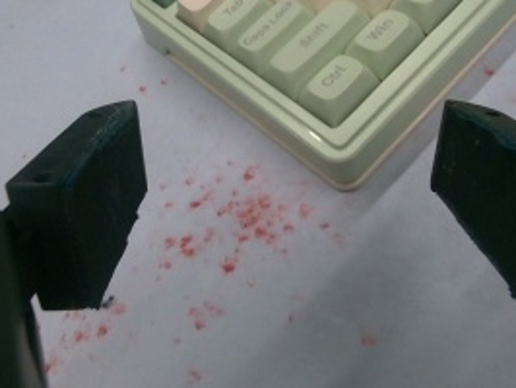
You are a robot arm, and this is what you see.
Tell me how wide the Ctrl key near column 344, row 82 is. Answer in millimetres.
That'd be about 22 millimetres.

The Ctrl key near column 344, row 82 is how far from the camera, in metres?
It's roughly 0.136 metres from the lens.

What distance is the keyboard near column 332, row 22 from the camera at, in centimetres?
It's about 14.9 centimetres away.

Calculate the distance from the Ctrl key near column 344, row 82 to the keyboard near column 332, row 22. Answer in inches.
Just about 1.1 inches.

